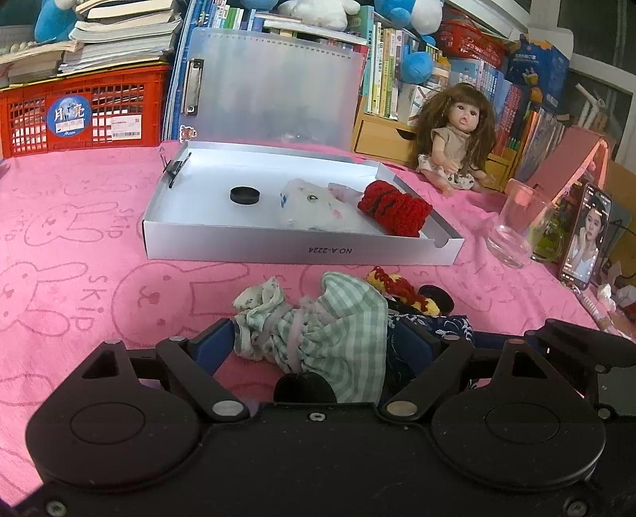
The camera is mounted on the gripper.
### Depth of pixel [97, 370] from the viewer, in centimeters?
6.7

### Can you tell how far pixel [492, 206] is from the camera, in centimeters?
52.4

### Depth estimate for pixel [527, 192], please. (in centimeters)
36.3

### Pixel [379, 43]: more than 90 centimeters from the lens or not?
no

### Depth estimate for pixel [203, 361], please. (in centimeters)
10.0

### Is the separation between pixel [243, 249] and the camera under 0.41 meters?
yes

